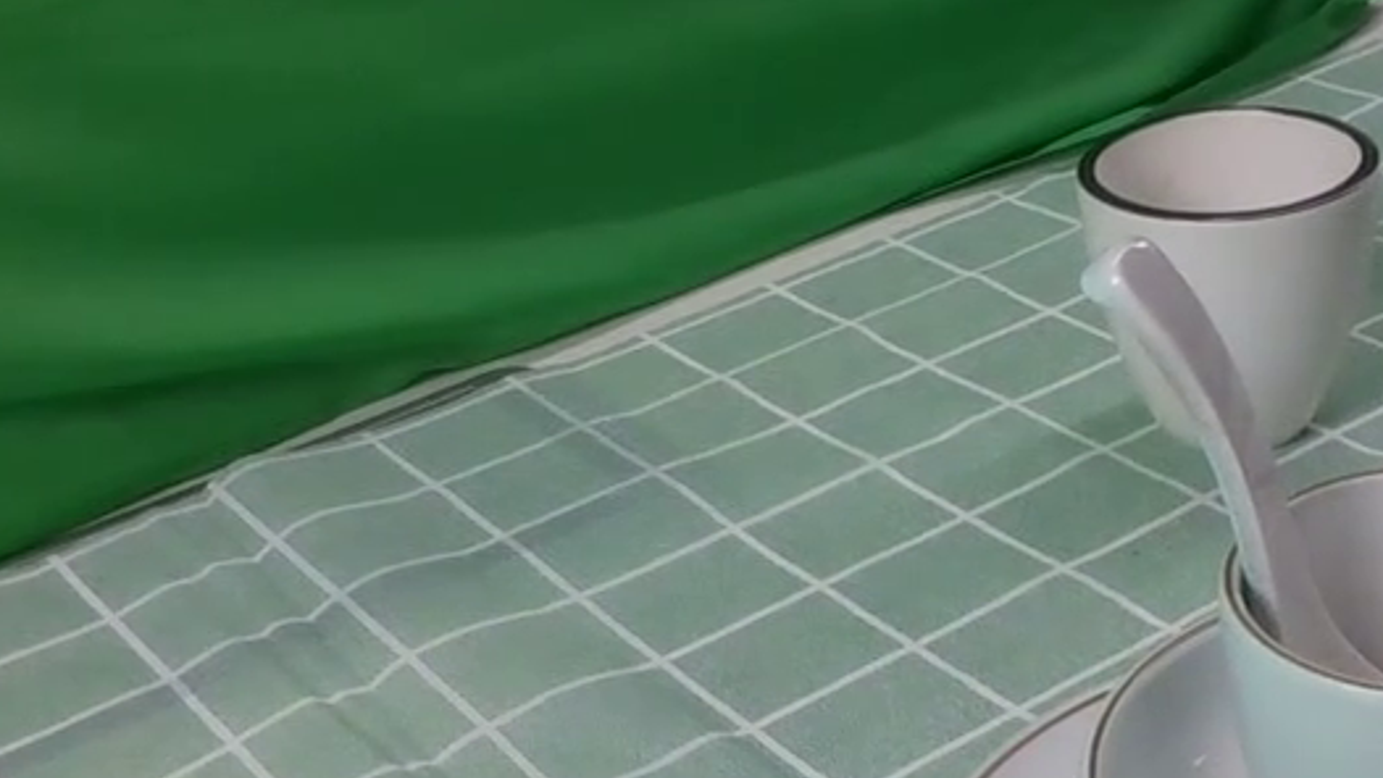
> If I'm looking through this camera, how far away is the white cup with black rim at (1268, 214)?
583mm
